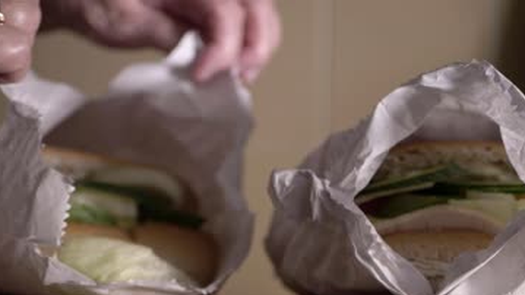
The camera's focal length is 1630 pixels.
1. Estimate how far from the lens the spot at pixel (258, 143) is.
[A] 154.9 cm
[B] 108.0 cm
B
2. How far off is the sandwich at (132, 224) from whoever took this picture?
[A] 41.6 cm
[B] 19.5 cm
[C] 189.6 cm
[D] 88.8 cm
D
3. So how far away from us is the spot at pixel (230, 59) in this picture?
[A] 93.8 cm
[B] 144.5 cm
A
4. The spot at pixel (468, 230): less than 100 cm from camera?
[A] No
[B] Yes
B
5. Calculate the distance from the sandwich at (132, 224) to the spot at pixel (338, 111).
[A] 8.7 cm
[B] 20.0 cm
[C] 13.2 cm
B
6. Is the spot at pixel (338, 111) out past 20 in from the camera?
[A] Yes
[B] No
A
